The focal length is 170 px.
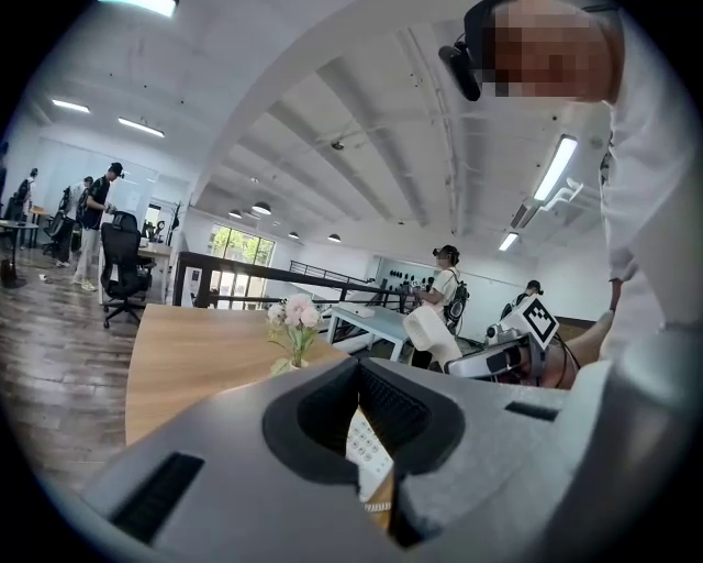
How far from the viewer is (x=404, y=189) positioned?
3.793 m

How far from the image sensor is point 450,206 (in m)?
3.570

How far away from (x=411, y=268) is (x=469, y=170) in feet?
12.849

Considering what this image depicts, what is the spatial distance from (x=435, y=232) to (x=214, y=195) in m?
8.279

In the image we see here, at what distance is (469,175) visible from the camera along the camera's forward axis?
2.510 m

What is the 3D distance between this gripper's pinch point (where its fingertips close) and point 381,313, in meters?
1.907

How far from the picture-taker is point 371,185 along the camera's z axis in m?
4.409

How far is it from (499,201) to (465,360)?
4.408m

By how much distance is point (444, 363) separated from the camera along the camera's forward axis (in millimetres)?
191

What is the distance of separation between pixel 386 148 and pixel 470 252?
423.7 centimetres

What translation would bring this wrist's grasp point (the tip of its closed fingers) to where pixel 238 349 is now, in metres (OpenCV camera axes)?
(-0.436, 0.210, 0.403)

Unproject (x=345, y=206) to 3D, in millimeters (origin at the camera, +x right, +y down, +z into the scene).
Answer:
(-344, -2660, 5858)

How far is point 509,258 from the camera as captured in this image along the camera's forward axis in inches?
166.74

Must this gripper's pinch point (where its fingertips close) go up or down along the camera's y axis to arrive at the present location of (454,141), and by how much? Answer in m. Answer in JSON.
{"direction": "up", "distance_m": 2.077}

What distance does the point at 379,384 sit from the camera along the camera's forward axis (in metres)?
0.079

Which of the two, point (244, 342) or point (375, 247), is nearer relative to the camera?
point (244, 342)

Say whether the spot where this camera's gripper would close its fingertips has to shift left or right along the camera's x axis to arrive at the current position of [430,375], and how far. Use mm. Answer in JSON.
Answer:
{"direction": "right", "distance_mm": 31}

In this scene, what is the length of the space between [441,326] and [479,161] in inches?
134.60

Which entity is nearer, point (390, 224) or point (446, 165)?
point (446, 165)

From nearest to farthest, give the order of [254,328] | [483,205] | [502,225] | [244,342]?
[244,342] < [254,328] < [483,205] < [502,225]

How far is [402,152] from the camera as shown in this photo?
2732 mm

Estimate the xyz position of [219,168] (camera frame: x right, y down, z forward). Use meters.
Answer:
(-4.287, -3.455, 3.803)

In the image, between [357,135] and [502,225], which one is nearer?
[357,135]

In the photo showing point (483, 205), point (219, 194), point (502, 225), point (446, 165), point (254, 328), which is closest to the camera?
point (254, 328)

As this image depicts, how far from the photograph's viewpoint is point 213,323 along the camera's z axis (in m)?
0.599

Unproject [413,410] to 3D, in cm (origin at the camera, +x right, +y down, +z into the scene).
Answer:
(2.5, 5.8, 5.8)

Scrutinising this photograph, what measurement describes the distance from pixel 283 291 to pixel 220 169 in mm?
5104
